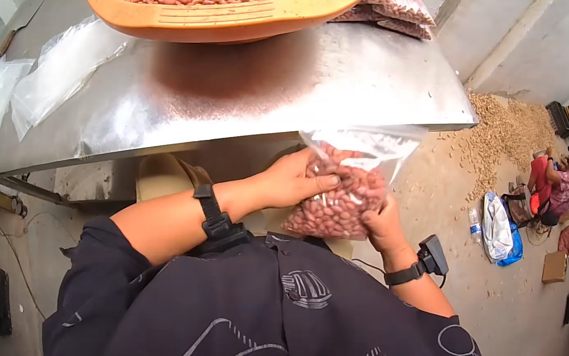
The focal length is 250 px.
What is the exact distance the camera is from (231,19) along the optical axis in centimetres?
21.6

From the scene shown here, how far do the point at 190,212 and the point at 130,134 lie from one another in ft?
0.563

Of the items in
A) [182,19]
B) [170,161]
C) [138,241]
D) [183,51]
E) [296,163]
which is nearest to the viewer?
[182,19]

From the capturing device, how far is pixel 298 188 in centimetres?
31.7

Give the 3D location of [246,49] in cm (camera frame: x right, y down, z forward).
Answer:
(-6.7, -22.6, 40.2)

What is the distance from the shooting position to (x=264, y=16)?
8.64 inches

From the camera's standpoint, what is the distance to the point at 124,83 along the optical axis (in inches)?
13.86

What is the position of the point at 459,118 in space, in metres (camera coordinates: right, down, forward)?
(0.384, -0.126, 0.444)

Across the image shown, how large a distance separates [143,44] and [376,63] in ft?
1.496

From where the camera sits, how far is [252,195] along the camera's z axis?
30.6 cm

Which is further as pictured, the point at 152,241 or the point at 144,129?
the point at 144,129

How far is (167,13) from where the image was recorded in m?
0.204

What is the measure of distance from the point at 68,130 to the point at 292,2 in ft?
1.320

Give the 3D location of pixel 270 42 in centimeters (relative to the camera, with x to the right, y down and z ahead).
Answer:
(-2.6, -24.7, 41.5)

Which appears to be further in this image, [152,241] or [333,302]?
[152,241]

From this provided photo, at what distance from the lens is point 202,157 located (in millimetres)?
1008

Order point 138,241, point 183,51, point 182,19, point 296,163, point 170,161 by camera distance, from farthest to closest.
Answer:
point 170,161 > point 183,51 > point 296,163 > point 138,241 > point 182,19

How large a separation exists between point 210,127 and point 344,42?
31.7 centimetres

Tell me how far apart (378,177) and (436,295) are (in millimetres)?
229

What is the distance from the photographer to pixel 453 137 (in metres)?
1.501

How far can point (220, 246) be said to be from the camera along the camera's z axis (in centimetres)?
33.2

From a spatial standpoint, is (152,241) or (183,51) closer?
(152,241)

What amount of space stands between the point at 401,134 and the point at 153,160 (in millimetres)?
484
